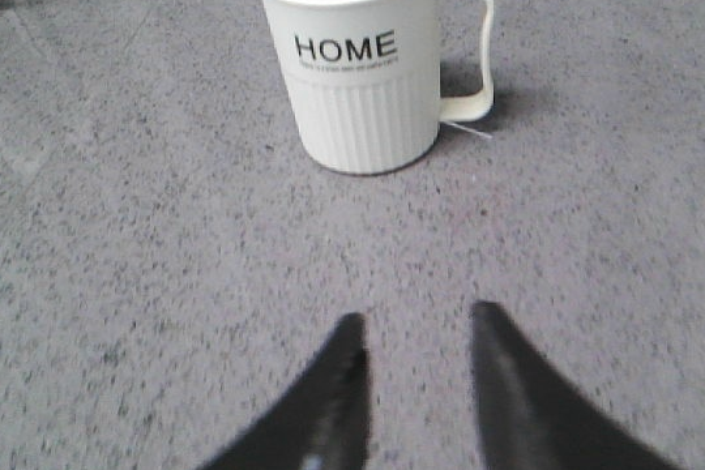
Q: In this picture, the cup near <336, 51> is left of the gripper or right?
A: left
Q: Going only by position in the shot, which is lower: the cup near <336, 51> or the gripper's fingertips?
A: the gripper's fingertips
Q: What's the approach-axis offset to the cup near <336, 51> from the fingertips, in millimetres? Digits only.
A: 183
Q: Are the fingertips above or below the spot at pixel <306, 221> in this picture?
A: below
